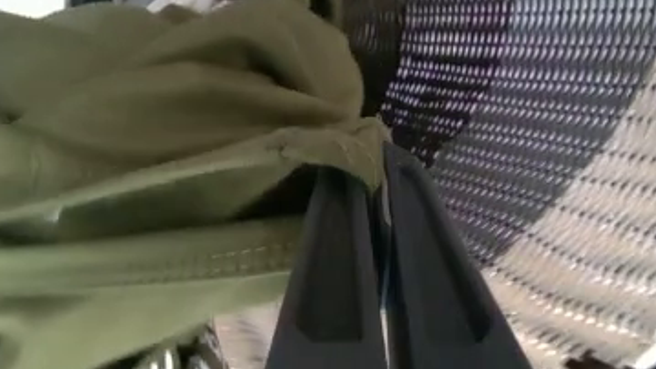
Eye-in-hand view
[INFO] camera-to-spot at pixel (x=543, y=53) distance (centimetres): 57.4
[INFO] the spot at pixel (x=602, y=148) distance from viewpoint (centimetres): 47.0
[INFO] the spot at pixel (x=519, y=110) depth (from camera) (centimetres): 56.4
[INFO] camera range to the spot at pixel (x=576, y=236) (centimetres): 42.1
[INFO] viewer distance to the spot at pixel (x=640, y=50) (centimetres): 51.0
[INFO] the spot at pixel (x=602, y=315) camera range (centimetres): 35.0
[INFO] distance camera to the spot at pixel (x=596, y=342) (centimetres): 33.0
